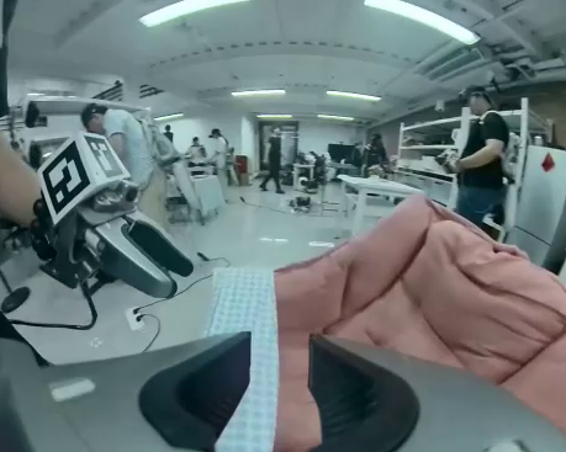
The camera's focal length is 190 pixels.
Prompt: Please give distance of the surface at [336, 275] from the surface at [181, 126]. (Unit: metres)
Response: 6.457 metres

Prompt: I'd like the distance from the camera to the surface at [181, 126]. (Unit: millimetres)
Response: 5057 millimetres

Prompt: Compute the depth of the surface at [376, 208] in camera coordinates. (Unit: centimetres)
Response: 152.9 centimetres

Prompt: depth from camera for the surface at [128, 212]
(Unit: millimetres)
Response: 197 millimetres

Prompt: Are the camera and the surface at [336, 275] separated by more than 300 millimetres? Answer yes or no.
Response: yes

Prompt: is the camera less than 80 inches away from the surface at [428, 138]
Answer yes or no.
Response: no

